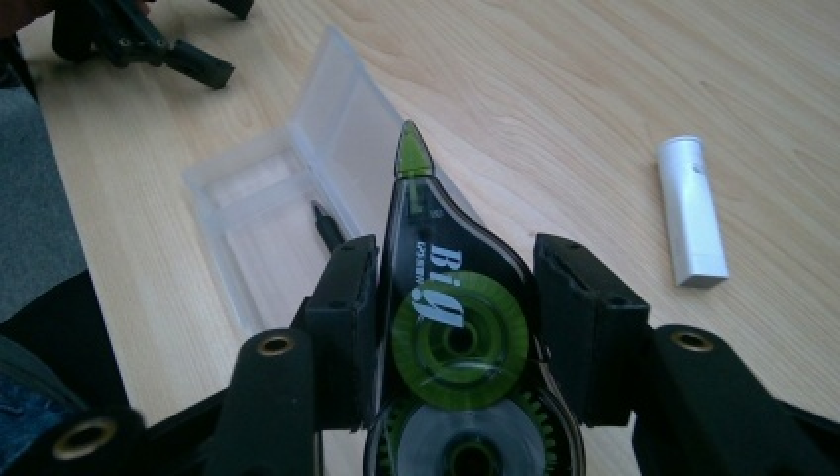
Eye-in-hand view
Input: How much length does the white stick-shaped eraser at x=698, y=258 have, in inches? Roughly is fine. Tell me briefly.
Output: Measured along its longest side, the white stick-shaped eraser at x=698, y=258 is about 4 inches.
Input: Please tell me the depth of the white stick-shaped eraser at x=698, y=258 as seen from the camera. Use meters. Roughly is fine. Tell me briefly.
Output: The white stick-shaped eraser at x=698, y=258 lies at roughly 0.22 meters from the camera.
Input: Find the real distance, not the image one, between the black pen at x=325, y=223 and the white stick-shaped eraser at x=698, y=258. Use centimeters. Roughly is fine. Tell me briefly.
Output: The black pen at x=325, y=223 and the white stick-shaped eraser at x=698, y=258 are 21 centimeters apart.
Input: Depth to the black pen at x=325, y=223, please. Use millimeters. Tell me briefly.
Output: The black pen at x=325, y=223 sits 257 millimeters from the camera.
